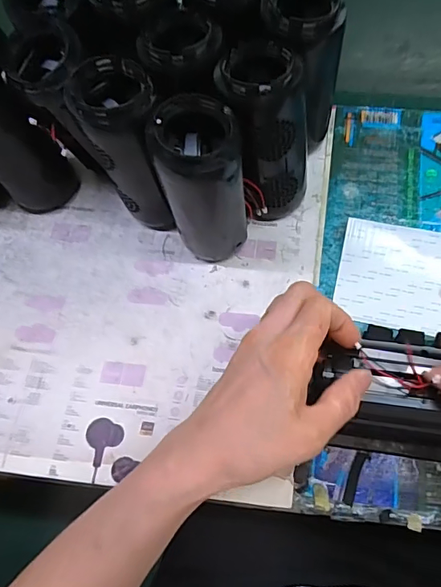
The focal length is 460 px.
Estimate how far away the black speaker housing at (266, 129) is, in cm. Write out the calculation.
Edge pixels: (242, 40), (296, 208)
Actual size ≈ 14.5 cm
Size in the image = √((296 - 242)² + (208 - 40)²) = 176 px
Distance from the camera = focal length · actual size / size in the image = 460 · 14.5 / 176 = 37.9 cm
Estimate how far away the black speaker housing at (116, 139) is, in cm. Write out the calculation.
Edge pixels: (82, 62), (174, 227)
Actual size ≈ 15.5 cm
Size in the image = √((174 - 82)² + (227 - 62)²) = 189 px
Distance from the camera = focal length · actual size / size in the image = 460 · 15.5 / 189 = 37.7 cm
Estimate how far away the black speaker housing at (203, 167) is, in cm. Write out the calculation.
Edge pixels: (177, 94), (231, 257)
Actual size ≈ 13.7 cm
Size in the image = √((231 - 177)² + (257 - 94)²) = 172 px
Distance from the camera = focal length · actual size / size in the image = 460 · 13.7 / 172 = 36.6 cm
